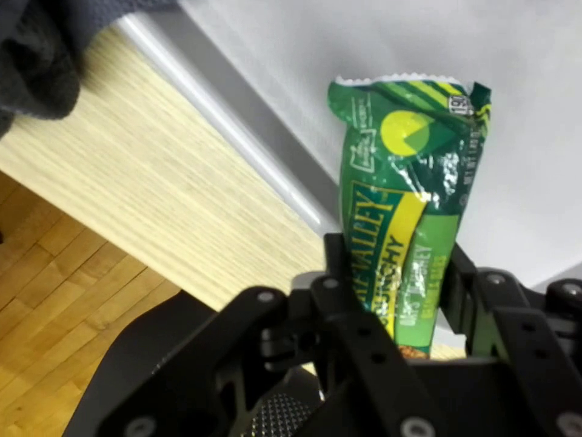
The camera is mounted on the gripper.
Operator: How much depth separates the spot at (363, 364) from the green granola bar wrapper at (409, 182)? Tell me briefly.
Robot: Around 4.5 cm deeper.
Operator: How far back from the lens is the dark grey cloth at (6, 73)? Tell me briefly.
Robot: About 14.8 cm.
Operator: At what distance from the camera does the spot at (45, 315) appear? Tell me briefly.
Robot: The camera is 128.1 cm from the spot at (45, 315).
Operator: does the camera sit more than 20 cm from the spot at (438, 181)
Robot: no
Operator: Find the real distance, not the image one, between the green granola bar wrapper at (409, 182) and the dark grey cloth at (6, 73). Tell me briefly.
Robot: My estimate is 13.5 cm.
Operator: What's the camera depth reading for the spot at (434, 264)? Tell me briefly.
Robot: Around 14.2 cm.
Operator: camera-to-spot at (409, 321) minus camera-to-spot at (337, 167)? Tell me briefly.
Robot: Just about -6.0 cm.
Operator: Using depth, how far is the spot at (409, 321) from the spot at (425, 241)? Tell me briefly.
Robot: It comes to 3.1 cm.
